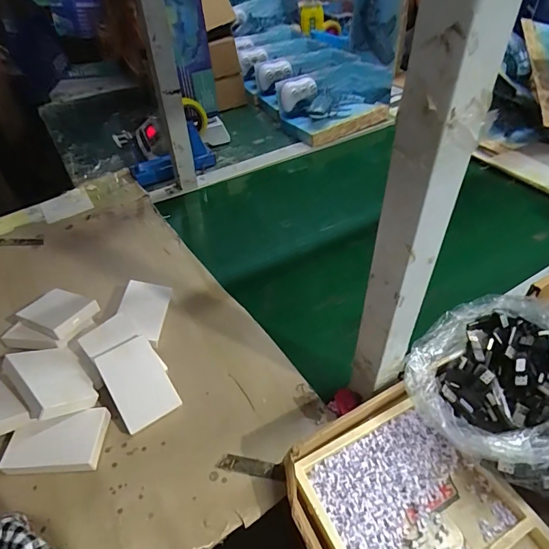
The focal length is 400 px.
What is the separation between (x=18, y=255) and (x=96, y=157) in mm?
421

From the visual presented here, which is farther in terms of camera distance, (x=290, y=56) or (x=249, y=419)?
(x=290, y=56)

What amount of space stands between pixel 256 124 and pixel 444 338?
93.4 centimetres

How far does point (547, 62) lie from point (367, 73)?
436 mm

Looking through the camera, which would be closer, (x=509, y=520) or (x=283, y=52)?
(x=509, y=520)

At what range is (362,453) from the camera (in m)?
0.461

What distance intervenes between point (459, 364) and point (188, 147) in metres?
0.692

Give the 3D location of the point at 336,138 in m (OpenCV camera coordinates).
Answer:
(0.170, -0.369, 1.087)

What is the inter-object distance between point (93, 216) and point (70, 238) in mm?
84

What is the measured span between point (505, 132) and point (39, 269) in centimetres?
110.4

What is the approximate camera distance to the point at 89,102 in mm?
1447

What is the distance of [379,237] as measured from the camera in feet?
1.166

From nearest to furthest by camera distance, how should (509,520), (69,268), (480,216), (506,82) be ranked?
(509,520)
(69,268)
(480,216)
(506,82)

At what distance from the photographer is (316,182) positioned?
121.1cm

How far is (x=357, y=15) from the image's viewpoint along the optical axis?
123.7 centimetres

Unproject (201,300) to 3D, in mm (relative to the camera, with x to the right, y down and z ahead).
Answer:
(-125, 44, 681)

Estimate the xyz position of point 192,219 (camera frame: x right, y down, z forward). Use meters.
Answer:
(-0.208, -0.139, 1.009)

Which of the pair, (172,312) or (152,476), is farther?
(172,312)

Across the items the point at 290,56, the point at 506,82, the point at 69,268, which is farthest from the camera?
the point at 290,56

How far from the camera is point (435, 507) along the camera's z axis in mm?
429

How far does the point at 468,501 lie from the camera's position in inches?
16.98

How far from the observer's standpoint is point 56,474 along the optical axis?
48.7 centimetres

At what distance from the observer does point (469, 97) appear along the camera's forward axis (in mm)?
249
